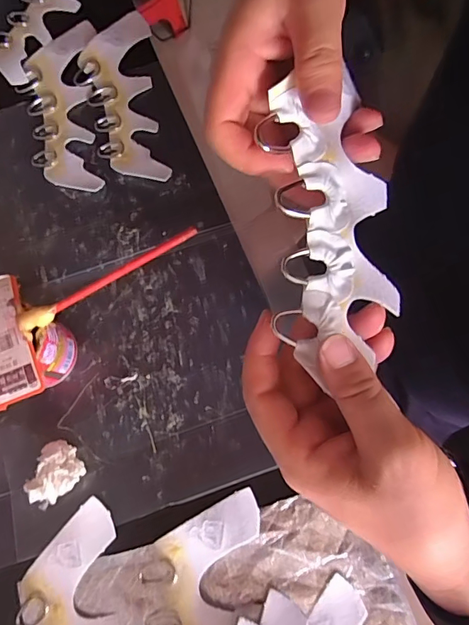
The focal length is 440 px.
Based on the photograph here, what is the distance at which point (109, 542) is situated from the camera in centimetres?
35.5

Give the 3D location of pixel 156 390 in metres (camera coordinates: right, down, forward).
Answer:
(-0.071, 0.070, 0.394)

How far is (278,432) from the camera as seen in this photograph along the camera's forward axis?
195 mm

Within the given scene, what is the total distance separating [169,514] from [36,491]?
0.11 m

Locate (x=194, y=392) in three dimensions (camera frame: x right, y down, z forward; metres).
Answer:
(-0.036, 0.072, 0.393)

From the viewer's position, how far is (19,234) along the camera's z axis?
43.3cm

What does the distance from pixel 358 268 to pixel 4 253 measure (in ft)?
1.17

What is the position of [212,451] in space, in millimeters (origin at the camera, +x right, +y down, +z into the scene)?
(-19, 120, 375)

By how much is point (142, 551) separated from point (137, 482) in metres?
0.05

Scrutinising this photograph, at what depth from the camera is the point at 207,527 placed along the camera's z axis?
35.6cm

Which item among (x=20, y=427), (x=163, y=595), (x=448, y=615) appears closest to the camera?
(x=448, y=615)

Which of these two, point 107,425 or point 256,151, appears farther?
point 107,425

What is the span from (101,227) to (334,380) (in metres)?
0.32

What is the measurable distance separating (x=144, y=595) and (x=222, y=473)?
115mm

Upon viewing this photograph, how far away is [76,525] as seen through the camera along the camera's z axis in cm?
35.6

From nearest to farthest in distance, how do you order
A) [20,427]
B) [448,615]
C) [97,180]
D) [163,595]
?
1. [448,615]
2. [163,595]
3. [20,427]
4. [97,180]

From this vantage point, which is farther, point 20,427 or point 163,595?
point 20,427

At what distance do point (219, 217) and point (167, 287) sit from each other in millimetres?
87

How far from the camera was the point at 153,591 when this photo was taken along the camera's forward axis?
1.165ft

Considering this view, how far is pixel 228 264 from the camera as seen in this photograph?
1.390ft

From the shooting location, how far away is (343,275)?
211 millimetres

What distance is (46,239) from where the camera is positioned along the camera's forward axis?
16.96 inches
